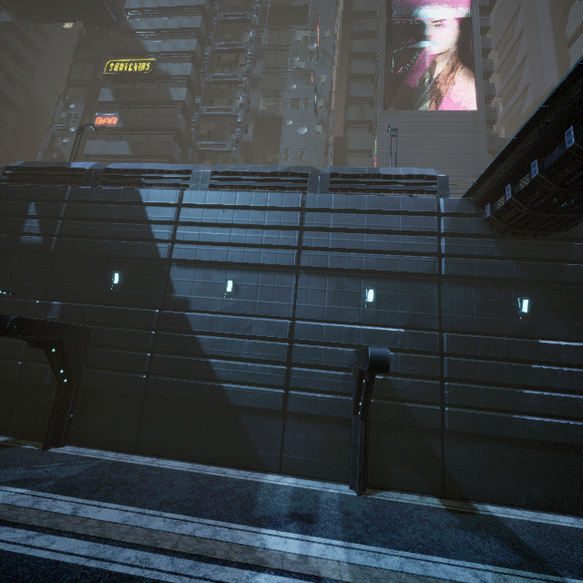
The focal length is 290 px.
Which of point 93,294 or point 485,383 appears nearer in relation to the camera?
point 485,383

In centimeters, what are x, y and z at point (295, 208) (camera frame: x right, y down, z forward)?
(19, -386, 1348)

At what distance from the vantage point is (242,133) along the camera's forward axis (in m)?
28.0

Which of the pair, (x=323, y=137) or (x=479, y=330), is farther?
(x=323, y=137)

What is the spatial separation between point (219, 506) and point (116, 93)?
3614 cm

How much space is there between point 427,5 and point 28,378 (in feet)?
230

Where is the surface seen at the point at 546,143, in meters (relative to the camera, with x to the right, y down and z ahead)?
(7.70, -4.48, 8.81)

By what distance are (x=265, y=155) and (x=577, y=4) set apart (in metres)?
49.2

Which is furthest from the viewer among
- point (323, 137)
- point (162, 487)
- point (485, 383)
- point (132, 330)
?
point (323, 137)

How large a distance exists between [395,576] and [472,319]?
901 cm

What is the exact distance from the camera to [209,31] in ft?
108

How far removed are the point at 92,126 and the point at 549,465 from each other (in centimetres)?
3096

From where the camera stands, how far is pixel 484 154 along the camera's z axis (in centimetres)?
2512

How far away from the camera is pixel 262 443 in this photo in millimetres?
11516

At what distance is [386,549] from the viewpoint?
7.24 meters

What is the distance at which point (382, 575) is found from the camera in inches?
249

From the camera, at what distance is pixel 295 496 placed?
9.53 meters

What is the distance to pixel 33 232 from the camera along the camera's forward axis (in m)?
14.5

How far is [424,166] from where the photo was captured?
25406 millimetres

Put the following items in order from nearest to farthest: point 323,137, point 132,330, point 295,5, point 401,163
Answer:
point 132,330 → point 401,163 → point 323,137 → point 295,5

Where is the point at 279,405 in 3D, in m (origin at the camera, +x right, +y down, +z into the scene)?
(-0.49, 4.54, 11.57)

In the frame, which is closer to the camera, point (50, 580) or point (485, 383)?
point (50, 580)

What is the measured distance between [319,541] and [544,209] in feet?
40.7
